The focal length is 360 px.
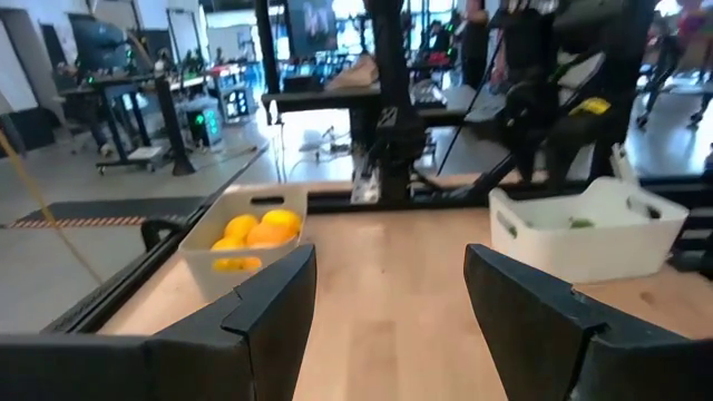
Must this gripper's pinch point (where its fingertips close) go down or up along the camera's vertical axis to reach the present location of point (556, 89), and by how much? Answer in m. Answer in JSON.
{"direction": "up", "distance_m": 0.151}

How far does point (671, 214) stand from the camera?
1.423 ft

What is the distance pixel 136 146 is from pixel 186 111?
78.4cm

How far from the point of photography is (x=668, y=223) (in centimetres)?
40.6

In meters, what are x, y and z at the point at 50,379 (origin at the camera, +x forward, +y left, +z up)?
(0.036, 0.031, -0.017)

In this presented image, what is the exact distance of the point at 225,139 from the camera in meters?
5.100

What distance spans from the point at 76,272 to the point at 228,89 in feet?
10.853

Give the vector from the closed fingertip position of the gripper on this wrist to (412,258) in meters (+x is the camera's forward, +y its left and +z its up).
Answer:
(0.412, -0.066, -0.059)

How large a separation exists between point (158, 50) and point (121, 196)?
2022mm

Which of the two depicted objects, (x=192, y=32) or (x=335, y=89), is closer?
(x=335, y=89)

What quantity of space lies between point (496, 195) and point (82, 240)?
10.262 feet

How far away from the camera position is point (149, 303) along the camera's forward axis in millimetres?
466

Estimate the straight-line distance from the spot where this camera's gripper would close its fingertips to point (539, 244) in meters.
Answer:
0.358

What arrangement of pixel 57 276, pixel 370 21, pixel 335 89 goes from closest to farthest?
pixel 370 21 < pixel 335 89 < pixel 57 276

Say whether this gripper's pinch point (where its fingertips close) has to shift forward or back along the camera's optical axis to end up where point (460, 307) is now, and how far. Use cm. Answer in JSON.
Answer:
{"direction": "forward", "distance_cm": 30.9}

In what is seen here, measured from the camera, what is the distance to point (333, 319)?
41.6 centimetres

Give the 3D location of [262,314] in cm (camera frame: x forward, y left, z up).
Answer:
(6.5, 1.8, -2.0)

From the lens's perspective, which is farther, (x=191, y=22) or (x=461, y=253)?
(x=191, y=22)

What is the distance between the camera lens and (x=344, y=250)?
558mm

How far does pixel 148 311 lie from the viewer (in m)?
0.451

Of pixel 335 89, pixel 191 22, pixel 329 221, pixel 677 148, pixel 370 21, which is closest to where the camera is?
pixel 370 21

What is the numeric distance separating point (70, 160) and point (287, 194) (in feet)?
18.050

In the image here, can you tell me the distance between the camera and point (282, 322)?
7.4 centimetres

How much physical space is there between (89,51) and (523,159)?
4.839 metres

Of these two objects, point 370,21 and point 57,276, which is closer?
point 370,21

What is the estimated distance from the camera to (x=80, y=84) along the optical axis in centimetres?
387.2

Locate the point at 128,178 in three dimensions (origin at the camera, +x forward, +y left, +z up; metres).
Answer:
(3.988, 2.569, 0.291)
